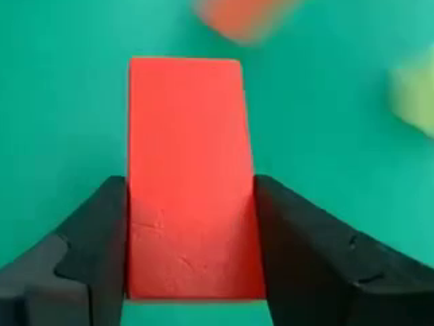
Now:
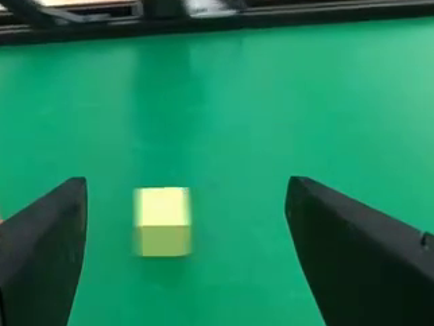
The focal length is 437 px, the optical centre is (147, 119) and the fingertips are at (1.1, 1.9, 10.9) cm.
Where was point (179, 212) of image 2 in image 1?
out of view
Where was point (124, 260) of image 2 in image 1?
[371, 111]
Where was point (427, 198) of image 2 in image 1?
out of view
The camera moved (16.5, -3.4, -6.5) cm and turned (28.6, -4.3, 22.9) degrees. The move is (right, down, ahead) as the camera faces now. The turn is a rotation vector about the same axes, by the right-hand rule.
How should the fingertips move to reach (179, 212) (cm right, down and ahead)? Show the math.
Match in image 1: out of view, so can't triangulate
Depth: about 25.5 cm
Right of the camera = (x - centre x) * depth / focal length = (179 - 147) * 25.5 / 437 = 1.9 cm
Down from the camera = (y - centre y) * depth / focal length = (212 - 119) * 25.5 / 437 = 5.4 cm
Offset = (right, down, depth) - fingertips = (1.9, 5.4, 25.5) - (1.1, 1.9, 10.9) = (0.8, 3.5, 14.6) cm
Between the fingers? no
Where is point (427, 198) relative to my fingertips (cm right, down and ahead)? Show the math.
Match in image 1: out of view, so can't triangulate
Depth: about 28.8 cm
Right of the camera: about 18.7 cm
Down from the camera: about 5.3 cm
Offset = (right, down, depth) - fingertips = (18.7, 5.3, 28.8) - (1.1, 1.9, 10.9) = (17.6, 3.4, 17.9) cm
Between the fingers? no
